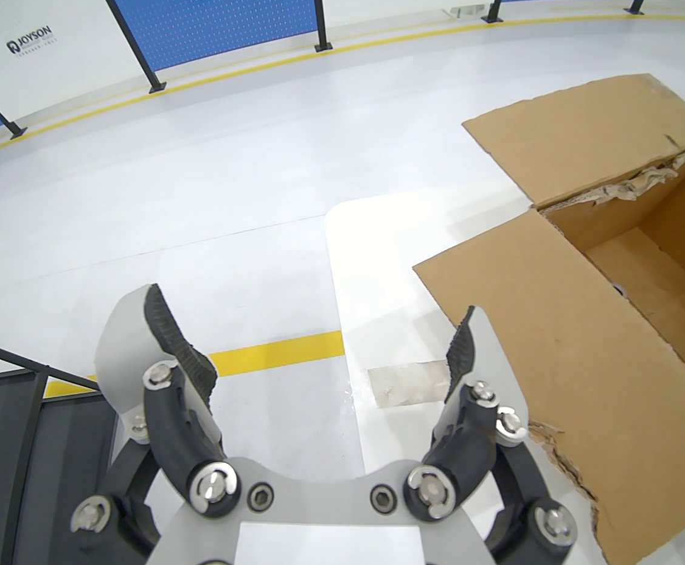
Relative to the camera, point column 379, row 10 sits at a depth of 7.7ft.
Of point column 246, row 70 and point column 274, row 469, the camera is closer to point column 274, row 469.
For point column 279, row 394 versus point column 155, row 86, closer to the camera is point column 279, row 394.
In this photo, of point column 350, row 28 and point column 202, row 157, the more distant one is point column 350, row 28.
